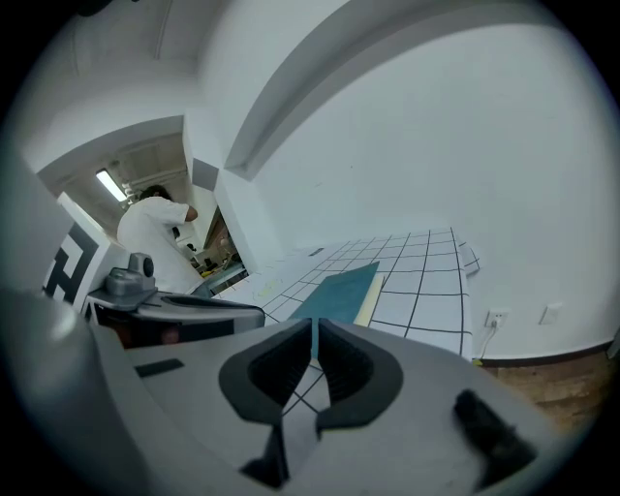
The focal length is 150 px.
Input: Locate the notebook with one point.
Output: column 339, row 288
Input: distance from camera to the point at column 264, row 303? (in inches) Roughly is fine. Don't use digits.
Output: fourteen inches
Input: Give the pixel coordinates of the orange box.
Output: can't see any orange box
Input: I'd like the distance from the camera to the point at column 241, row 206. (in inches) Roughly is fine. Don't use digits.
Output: thirty-seven inches
